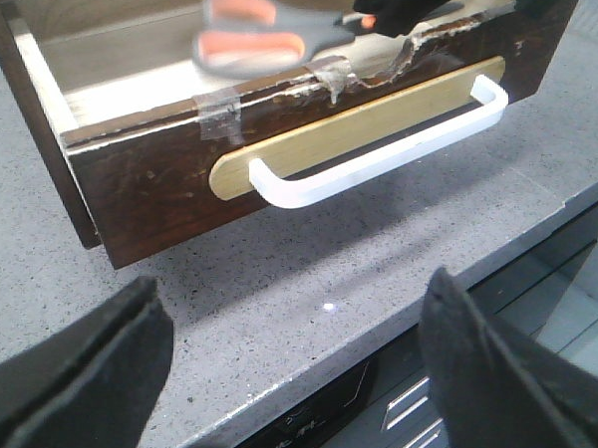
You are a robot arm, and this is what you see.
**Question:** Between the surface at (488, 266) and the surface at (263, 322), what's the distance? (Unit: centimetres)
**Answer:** around 20.2 centimetres

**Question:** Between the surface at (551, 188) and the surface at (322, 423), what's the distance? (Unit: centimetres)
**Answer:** around 29.2 centimetres

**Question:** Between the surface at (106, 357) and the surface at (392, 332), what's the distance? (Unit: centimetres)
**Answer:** around 31.8 centimetres

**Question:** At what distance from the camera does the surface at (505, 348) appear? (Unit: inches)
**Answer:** around 3.2 inches

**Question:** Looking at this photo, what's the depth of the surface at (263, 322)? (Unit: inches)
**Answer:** around 14.0 inches

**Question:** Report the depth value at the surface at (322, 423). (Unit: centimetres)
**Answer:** around 41.4 centimetres

